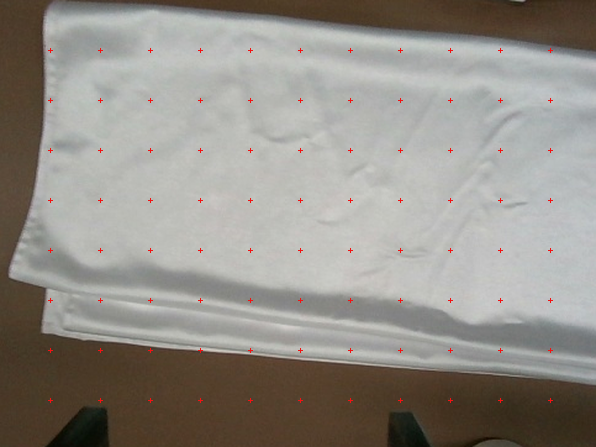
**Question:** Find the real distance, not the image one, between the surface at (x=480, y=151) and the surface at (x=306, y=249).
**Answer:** Approximately 0.213 meters

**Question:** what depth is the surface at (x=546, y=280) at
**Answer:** Approximately 0.510 meters

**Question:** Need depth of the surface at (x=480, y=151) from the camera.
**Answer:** Approximately 0.522 meters

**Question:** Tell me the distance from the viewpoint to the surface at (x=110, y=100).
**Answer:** Approximately 0.516 meters

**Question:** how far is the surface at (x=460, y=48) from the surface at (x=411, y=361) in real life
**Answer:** Approximately 0.334 meters

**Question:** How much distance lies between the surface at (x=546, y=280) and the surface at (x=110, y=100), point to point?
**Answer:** Approximately 0.503 meters

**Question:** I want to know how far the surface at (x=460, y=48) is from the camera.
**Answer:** Approximately 0.525 meters

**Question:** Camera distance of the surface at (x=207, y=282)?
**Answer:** Approximately 0.499 meters

